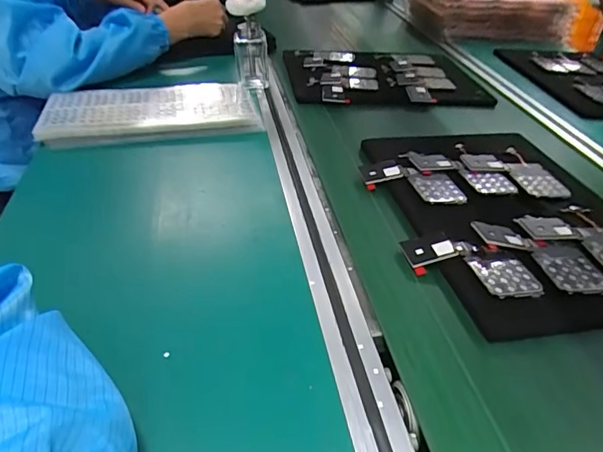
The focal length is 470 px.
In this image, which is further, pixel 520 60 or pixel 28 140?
pixel 520 60

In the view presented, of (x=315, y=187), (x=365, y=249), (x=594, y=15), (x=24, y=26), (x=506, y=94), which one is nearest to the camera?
(x=365, y=249)

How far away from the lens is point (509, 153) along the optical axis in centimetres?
61.9

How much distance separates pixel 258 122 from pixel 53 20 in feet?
1.211

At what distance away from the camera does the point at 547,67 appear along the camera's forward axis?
38.76 inches

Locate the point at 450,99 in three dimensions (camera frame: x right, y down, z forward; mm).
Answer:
(253, -215, 791)

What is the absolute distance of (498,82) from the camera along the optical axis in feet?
2.637

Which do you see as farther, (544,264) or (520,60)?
(520,60)

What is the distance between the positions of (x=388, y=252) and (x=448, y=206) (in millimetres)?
97

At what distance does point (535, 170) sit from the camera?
594 millimetres

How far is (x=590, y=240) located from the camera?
479mm

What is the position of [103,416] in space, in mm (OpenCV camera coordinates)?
(-110, 106, 258)

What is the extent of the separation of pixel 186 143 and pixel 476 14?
2.504 ft

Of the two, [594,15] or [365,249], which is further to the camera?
[594,15]

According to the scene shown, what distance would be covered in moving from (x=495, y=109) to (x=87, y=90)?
25.72 inches

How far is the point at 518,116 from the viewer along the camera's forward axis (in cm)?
78.8

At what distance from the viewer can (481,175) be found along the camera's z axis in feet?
1.900

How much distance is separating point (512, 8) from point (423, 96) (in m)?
0.451

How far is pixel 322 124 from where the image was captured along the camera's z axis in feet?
2.567

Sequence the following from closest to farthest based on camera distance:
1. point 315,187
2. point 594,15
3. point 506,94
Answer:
point 315,187 → point 506,94 → point 594,15

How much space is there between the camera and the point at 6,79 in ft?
2.380

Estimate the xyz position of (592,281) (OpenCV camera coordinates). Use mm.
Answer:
(270, 51, 432)

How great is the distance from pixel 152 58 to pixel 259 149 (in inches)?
14.53
